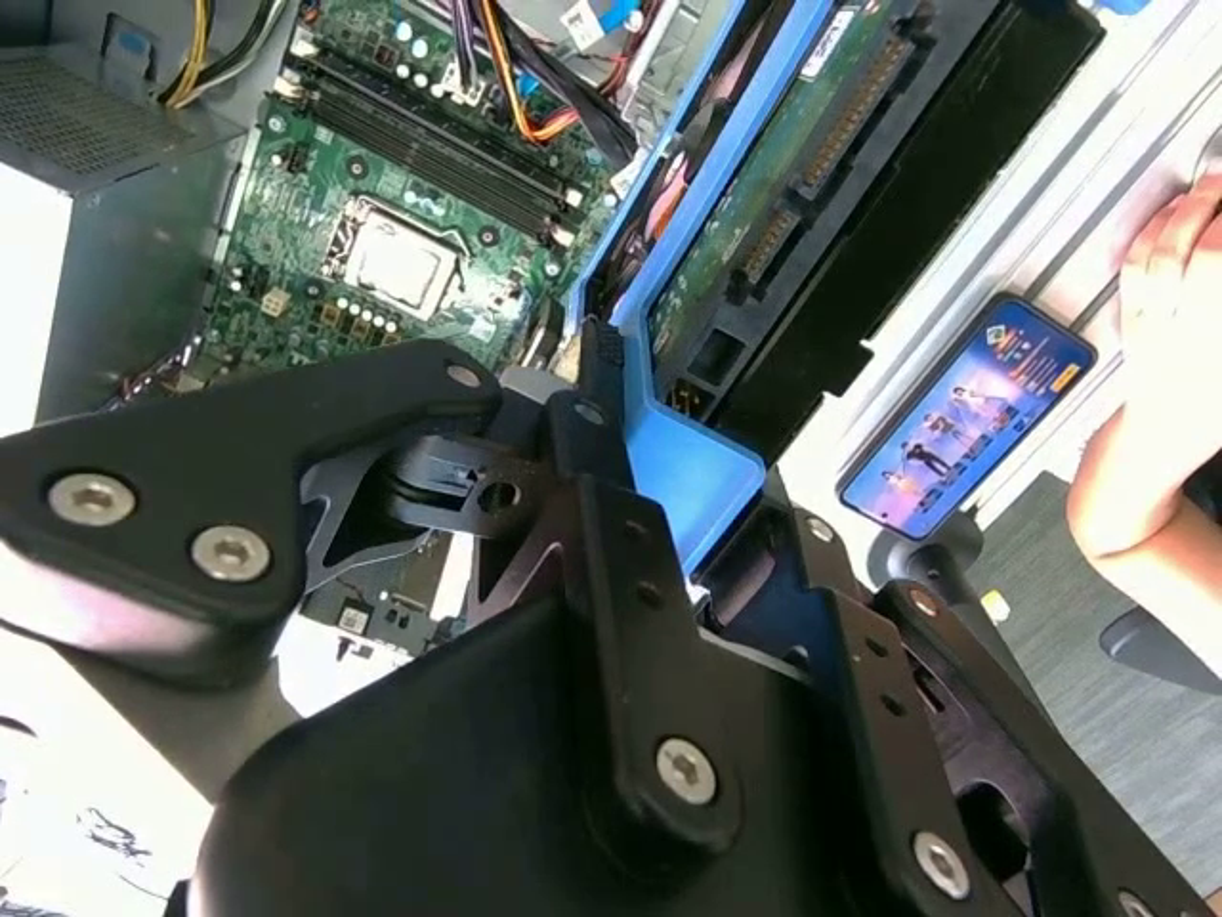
Q1. How long is the phone please? A rough figure will do. Use a full sentence.
A1. Tip to tip, the phone measures about 16 centimeters.

